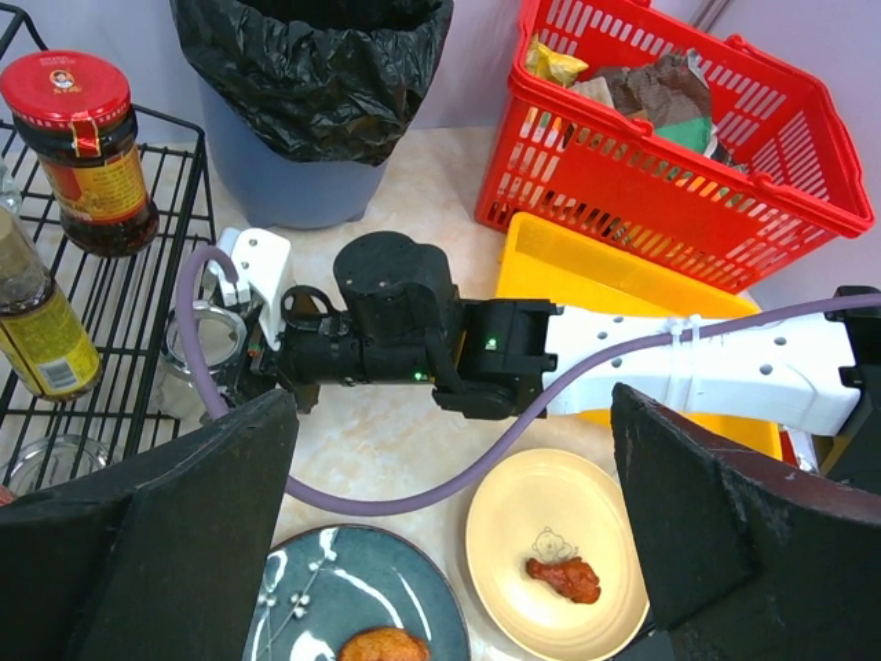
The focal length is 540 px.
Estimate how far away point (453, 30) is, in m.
0.726
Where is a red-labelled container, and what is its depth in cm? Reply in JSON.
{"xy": [580, 165], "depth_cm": 62.4}
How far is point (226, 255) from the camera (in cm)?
31.2
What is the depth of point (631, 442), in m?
0.129
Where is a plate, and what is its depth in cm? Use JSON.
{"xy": [548, 506], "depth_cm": 56.2}
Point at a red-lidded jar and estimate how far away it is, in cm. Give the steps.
Pixel: (69, 99)
Edge pixels: (45, 170), (137, 129)
Size in the image = √((137 − 45)² + (170 − 129)²) = 101 px
Actual size ≈ 6.1 cm
Depth = focal length × actual size ÷ size in the image = 540 × 6.1 ÷ 101 = 32.6 cm
